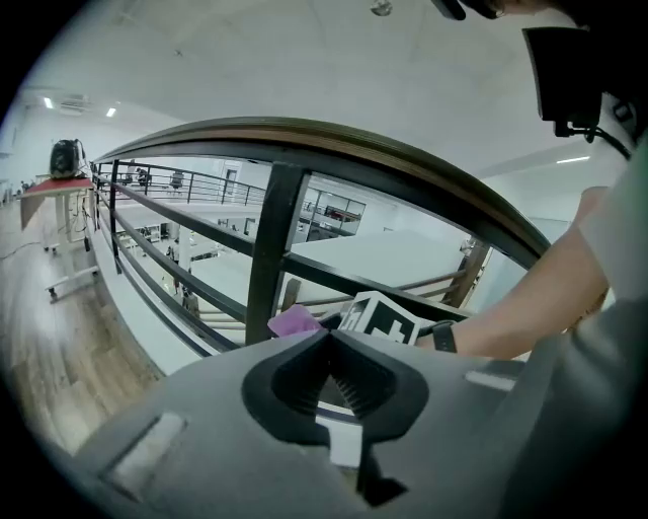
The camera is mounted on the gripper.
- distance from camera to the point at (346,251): 179cm
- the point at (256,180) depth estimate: 586cm
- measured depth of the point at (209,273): 230cm
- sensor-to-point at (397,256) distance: 168cm
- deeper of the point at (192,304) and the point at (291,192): The point at (192,304)
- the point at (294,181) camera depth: 23cm
